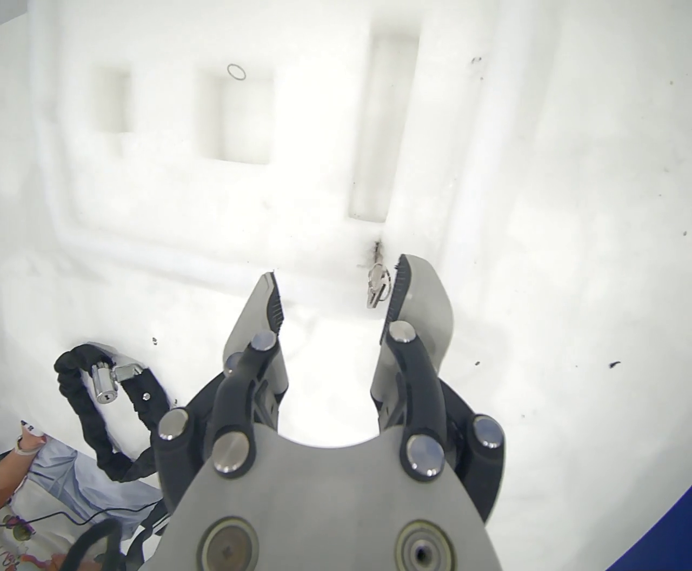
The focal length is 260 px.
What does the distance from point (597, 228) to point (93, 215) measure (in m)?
0.342

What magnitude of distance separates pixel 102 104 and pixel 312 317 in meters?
0.210

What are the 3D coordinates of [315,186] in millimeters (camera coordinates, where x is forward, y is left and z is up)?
(148, 12, 51)

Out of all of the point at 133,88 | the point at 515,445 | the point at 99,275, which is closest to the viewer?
the point at 133,88

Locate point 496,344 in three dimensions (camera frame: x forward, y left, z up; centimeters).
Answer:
(18.6, -11.8, -5.1)

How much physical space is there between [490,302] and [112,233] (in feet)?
0.900

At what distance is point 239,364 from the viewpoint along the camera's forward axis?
0.258ft

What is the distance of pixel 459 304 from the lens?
0.183m

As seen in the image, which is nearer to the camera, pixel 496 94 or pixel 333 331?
pixel 496 94

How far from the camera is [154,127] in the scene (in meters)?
0.157

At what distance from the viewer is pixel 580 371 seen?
0.176m

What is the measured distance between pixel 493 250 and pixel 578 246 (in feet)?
0.168

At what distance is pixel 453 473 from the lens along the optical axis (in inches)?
2.18

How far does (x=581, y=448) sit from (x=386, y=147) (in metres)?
0.284

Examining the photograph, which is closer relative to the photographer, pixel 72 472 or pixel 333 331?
pixel 333 331

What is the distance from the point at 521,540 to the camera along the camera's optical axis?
24.2cm

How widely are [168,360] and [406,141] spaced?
30.2 centimetres

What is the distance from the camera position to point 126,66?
0.149m

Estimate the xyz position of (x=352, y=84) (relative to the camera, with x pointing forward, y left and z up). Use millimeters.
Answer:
(128, -8, 98)

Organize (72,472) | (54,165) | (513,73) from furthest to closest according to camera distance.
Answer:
(72,472)
(54,165)
(513,73)

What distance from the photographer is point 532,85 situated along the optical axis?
0.132 meters

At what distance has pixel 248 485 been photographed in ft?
0.172

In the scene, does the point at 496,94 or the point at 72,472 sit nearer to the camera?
the point at 496,94
